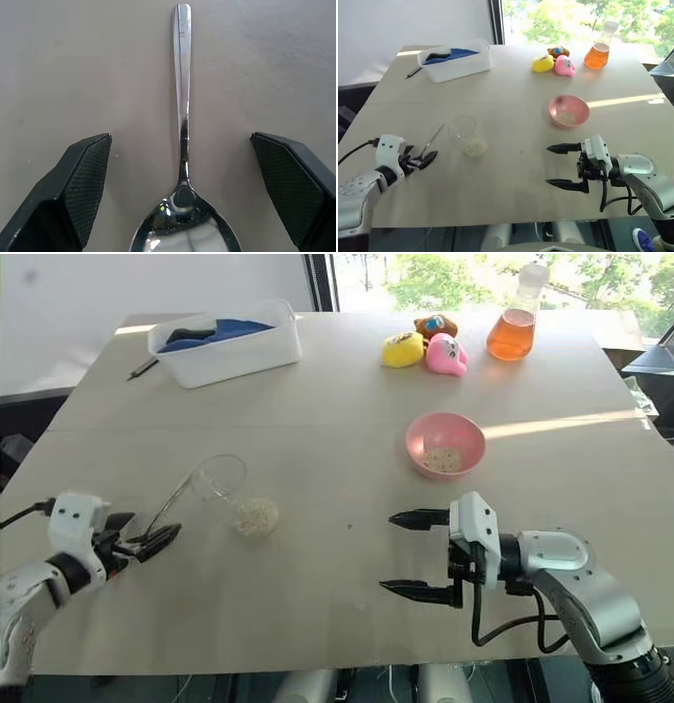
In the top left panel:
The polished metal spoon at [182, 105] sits 10.5 centimeters from the camera.
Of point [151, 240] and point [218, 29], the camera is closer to point [151, 240].
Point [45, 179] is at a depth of 6.1 centimeters.
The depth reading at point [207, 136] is 10.4 centimeters.
